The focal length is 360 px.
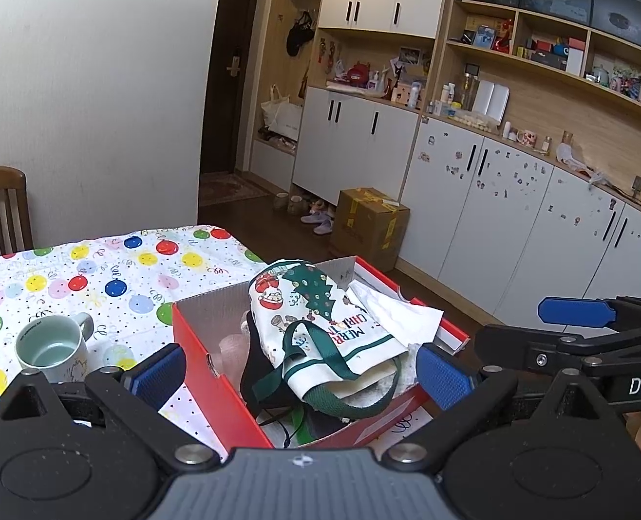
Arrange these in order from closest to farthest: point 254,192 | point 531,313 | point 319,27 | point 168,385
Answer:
point 168,385 < point 531,313 < point 319,27 < point 254,192

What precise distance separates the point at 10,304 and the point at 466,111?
2217mm

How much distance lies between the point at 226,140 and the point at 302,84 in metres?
0.96

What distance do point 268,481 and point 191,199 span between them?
62.08 inches

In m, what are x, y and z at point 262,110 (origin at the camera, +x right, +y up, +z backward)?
(-0.511, 1.355, -3.086)

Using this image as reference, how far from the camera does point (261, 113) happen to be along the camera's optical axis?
10.173ft

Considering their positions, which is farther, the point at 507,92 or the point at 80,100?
the point at 507,92

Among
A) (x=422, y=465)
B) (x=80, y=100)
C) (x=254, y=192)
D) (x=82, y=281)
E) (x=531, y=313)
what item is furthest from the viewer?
(x=254, y=192)

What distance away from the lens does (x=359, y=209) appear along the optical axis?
2.08 metres

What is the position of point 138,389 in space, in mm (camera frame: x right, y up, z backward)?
(-55, -40, -96)

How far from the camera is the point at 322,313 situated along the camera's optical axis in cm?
39.1

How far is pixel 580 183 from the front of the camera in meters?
1.39

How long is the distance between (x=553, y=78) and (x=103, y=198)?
2273mm

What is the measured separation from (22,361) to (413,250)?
6.995 feet

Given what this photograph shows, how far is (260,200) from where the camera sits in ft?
9.67

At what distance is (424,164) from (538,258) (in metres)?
0.84

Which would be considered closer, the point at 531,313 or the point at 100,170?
the point at 100,170

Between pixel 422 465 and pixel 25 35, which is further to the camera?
pixel 25 35

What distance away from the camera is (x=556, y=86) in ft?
5.13

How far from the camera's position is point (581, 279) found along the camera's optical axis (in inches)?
57.92

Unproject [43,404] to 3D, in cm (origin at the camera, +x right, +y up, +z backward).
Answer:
(-6.8, -3.6, -6.6)

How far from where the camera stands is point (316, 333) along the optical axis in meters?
0.34

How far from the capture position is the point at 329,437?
26.8 cm
